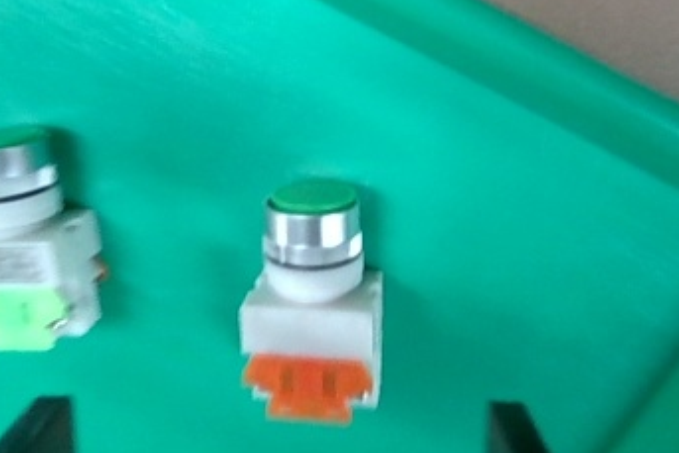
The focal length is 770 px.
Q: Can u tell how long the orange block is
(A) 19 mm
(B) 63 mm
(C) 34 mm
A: (C) 34 mm
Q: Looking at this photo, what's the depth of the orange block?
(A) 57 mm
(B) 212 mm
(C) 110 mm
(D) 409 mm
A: (B) 212 mm
